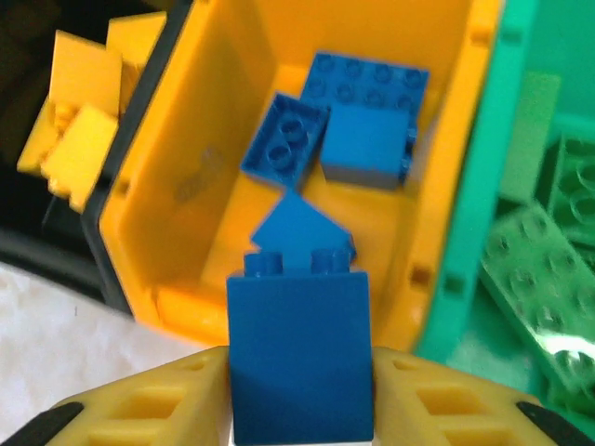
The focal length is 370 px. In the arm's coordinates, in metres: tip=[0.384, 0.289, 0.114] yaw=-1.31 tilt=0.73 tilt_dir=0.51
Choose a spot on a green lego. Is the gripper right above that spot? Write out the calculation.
Green lego: pixel (535, 276)
Where the gripper would land: (300, 365)
Offset right in the image ≈ 0.080 m
Offset up in the image ≈ 0.027 m
Image right, in the arm's axes = (cos(yaw), sin(yaw)) = (cos(-1.31), sin(-1.31)) = (0.258, -0.966)
Image up, in the arm's axes = (-sin(yaw), cos(yaw)) = (0.966, 0.258)
Move = offset right · image right + offset up · image up = 0.080 · (0.258, -0.966) + 0.027 · (0.966, 0.258) = (0.047, -0.070) m
New position = tip + move = (0.384, 0.289) + (0.047, -0.070) = (0.431, 0.219) m
Distance to move = √(0.047² + (-0.070)²) = 0.084 m
Lined up (within 0.02 m)? 0.084 ≥ 0.02, so no
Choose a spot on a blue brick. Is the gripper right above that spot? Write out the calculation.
Blue brick: pixel (364, 146)
Where the gripper would land: (300, 365)
Offset right in the image ≈ 0.018 m
Offset up in the image ≈ 0.091 m
Image right, in the arm's axes = (cos(yaw), sin(yaw)) = (cos(-1.31), sin(-1.31)) = (0.258, -0.966)
Image up, in the arm's axes = (-sin(yaw), cos(yaw)) = (0.966, 0.258)
Move = offset right · image right + offset up · image up = 0.018 · (0.258, -0.966) + 0.091 · (0.966, 0.258) = (0.093, 0.006) m
New position = tip + move = (0.384, 0.289) + (0.093, 0.006) = (0.477, 0.295) m
Distance to move = √(0.093² + 0.006²) = 0.093 m
Lined up (within 0.02 m)? 0.093 ≥ 0.02, so no
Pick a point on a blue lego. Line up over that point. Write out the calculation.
Blue lego: pixel (300, 350)
Where the gripper would land: (300, 365)
Offset right in the image ≈ 0.003 m
Offset up in the image ≈ 0.004 m
Image right, in the arm's axes = (cos(yaw), sin(yaw)) = (cos(-1.31), sin(-1.31)) = (0.258, -0.966)
Image up, in the arm's axes = (-sin(yaw), cos(yaw)) = (0.966, 0.258)
Move = offset right · image right + offset up · image up = 0.003 · (0.258, -0.966) + 0.004 · (0.966, 0.258) = (0.005, -0.002) m
New position = tip + move = (0.384, 0.289) + (0.005, -0.002) = (0.389, 0.287) m
Distance to move = √(0.005² + (-0.002)²) = 0.005 m
Lined up to begin with (within 0.02 m)? 0.005 < 0.02, so yes
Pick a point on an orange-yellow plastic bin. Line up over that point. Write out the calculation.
Orange-yellow plastic bin: pixel (182, 213)
Where the gripper would land: (300, 365)
Offset right in the image ≈ -0.068 m
Offset up in the image ≈ 0.060 m
Image right, in the arm's axes = (cos(yaw), sin(yaw)) = (cos(-1.31), sin(-1.31)) = (0.258, -0.966)
Image up, in the arm's axes = (-sin(yaw), cos(yaw)) = (0.966, 0.258)
Move = offset right · image right + offset up · image up = -0.068 · (0.258, -0.966) + 0.060 · (0.966, 0.258) = (0.040, 0.081) m
New position = tip + move = (0.384, 0.289) + (0.040, 0.081) = (0.424, 0.370) m
Distance to move = √(0.040² + 0.081²) = 0.090 m
Lined up to begin with (within 0.02 m)? 0.090 ≥ 0.02, so no
